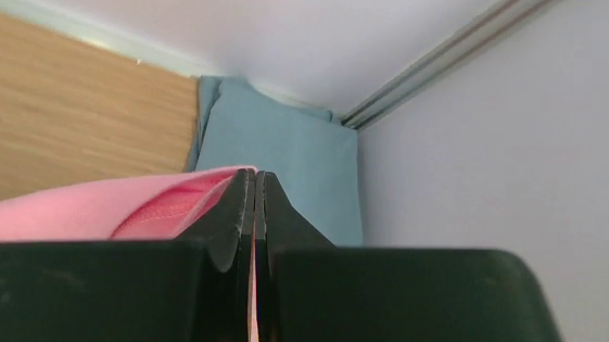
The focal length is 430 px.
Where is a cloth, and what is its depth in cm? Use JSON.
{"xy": [301, 144], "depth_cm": 63.3}
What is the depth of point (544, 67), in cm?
45.0
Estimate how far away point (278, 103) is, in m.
0.663
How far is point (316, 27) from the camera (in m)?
0.568
